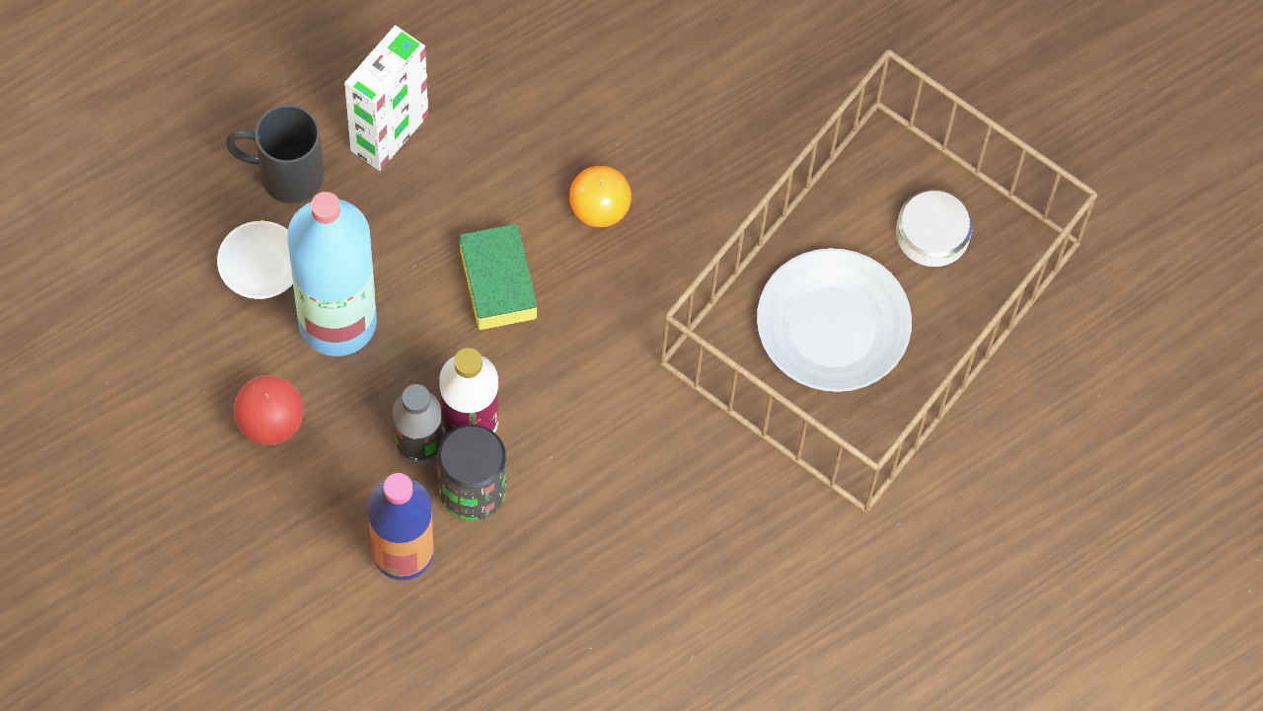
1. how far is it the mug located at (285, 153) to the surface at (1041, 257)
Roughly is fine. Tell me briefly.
~0.9 metres
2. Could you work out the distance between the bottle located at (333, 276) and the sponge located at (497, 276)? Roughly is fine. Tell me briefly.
~0.3 metres
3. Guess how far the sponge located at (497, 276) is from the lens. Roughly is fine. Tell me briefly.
I'd say 4.1 metres.
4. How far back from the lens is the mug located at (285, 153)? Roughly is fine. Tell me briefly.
Roughly 4.2 metres.
